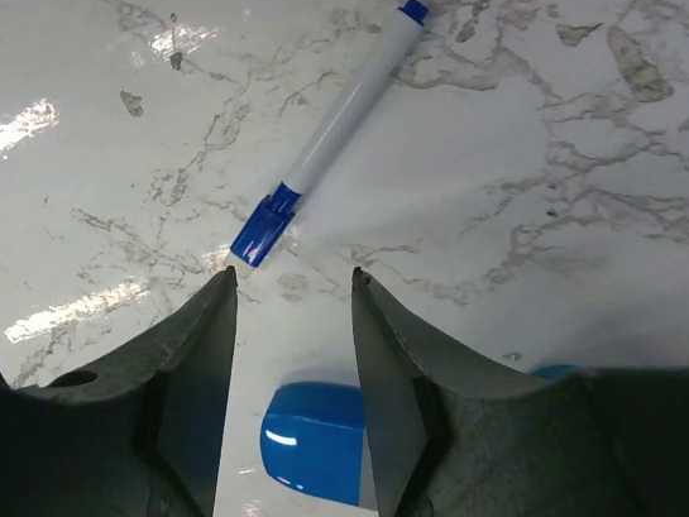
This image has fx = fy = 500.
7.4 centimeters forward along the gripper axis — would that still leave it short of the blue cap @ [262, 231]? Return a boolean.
false
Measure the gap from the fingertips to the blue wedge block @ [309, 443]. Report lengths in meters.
The blue wedge block @ [309, 443] lies roughly 0.080 meters from the fingertips.
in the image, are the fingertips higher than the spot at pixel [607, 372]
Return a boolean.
True.
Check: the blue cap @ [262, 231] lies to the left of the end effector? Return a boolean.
true
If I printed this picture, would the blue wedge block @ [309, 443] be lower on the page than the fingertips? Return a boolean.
True.
